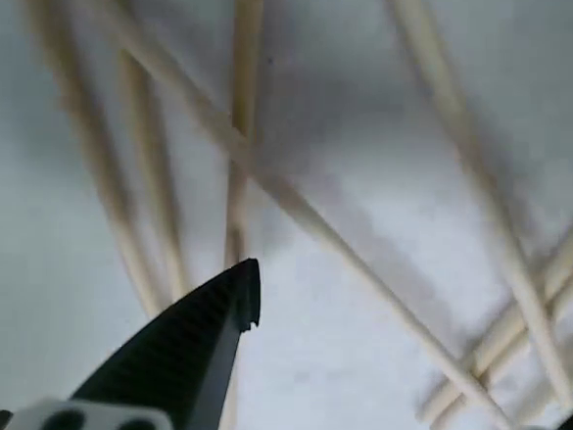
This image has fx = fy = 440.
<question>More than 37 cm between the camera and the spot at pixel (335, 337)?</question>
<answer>no</answer>
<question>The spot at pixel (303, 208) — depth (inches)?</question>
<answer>5.0 in</answer>
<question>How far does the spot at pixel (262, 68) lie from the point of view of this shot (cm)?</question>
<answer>11.0 cm</answer>
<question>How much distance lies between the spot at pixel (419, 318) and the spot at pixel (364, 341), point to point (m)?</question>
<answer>0.020 m</answer>
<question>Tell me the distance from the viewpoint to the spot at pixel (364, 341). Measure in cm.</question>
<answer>15.3 cm</answer>
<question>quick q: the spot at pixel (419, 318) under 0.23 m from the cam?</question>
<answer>yes</answer>
